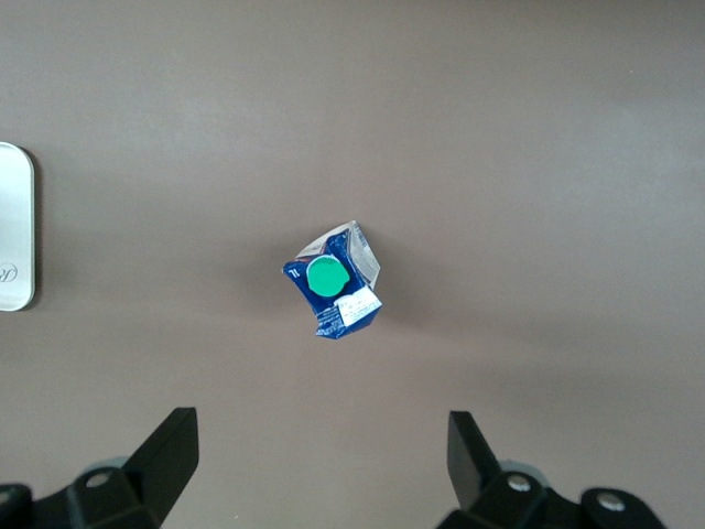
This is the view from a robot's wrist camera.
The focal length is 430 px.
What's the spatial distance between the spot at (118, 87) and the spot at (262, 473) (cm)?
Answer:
approximately 55.0 centimetres
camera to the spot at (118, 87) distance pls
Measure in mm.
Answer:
approximately 529 millimetres
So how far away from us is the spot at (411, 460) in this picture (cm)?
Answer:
approximately 59.1 centimetres
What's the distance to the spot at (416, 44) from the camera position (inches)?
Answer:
approximately 19.9 inches
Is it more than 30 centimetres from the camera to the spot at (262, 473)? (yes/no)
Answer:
yes
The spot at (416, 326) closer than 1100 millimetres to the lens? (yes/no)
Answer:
yes
